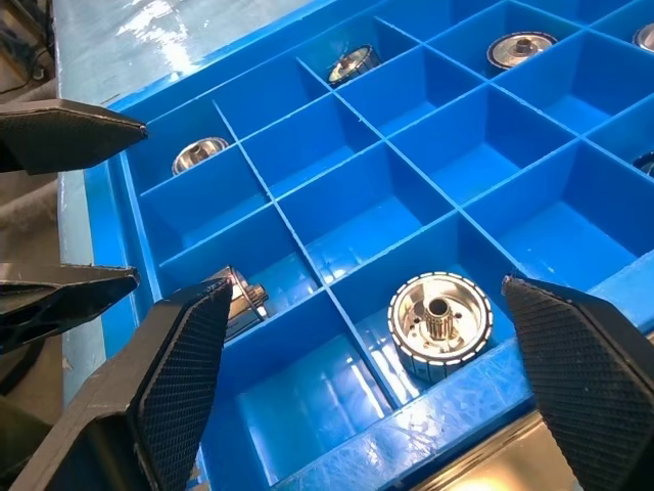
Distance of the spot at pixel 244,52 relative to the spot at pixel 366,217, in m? approx 0.118 m
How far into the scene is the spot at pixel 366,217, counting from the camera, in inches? That's 7.9 in.
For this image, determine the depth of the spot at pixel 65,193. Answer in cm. I'd say 29.6 cm.
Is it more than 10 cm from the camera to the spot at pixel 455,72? Yes
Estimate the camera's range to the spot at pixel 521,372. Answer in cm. About 9.9 cm from the camera.
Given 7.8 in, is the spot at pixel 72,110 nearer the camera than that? Yes
